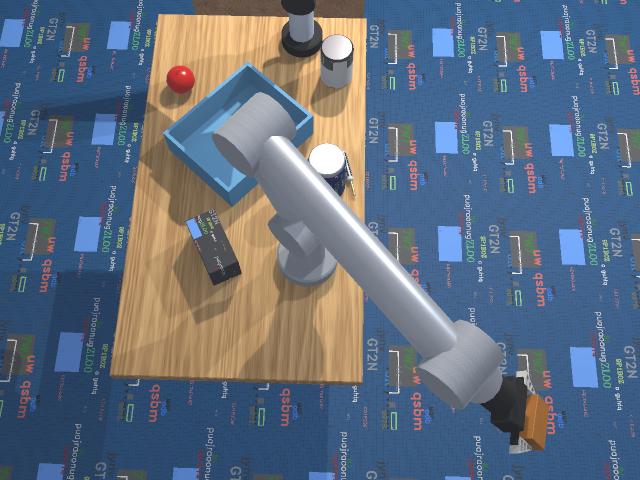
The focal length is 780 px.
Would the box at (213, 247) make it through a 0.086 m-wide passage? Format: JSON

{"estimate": true}

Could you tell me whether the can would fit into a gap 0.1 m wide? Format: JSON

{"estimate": true}

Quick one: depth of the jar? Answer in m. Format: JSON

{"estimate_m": 1.57}

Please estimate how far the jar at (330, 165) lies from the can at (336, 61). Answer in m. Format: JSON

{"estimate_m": 0.27}

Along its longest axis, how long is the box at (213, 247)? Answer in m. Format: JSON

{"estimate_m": 0.14}

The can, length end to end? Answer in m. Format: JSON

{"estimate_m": 0.12}

